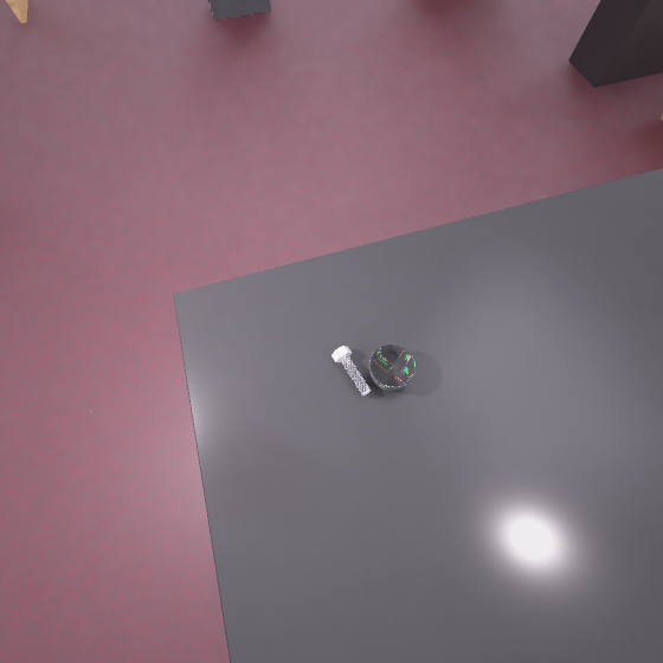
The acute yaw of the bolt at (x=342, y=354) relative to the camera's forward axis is 31°.
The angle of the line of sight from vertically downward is 25°.
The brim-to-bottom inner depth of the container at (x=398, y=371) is 0.029 meters.
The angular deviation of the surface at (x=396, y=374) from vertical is 90°.
